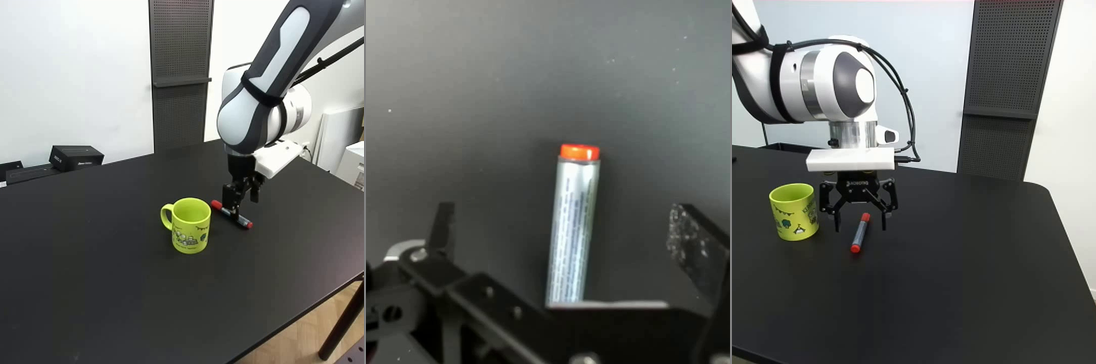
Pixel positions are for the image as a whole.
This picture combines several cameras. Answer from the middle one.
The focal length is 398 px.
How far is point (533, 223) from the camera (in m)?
0.20
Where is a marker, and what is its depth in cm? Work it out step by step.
Position in the image: (573, 223)
Edge pixels: (552, 224), (593, 227)
Apparent span = √((593 − 552)² + (227 − 224)²) = 41 px
Actual span ≈ 1.8 cm
Depth = focal length × actual span / apparent span = 398 × 1.8 / 41 = 17.5 cm
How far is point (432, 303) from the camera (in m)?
0.10
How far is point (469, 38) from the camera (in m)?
0.18
